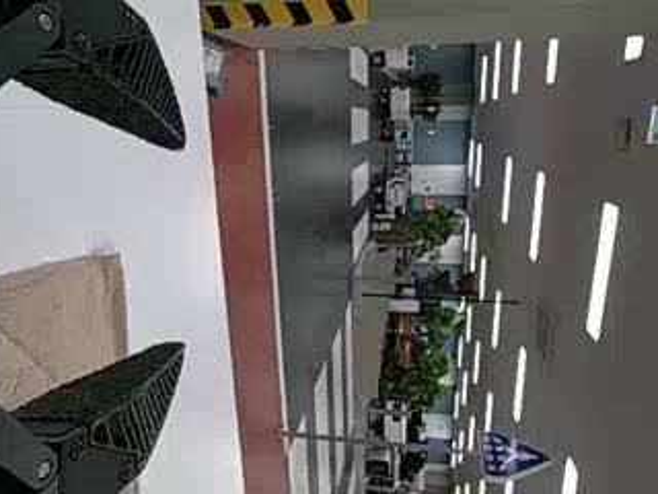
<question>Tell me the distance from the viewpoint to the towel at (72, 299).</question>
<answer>0.335 meters.</answer>
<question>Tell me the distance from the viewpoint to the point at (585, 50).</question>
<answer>4.475 meters.</answer>
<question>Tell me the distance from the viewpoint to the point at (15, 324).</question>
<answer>0.290 meters.</answer>
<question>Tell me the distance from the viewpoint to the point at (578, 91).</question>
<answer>4.627 meters.</answer>
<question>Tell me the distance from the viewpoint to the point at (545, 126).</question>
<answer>5.840 meters.</answer>
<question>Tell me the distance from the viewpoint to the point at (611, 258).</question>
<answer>3.678 meters.</answer>
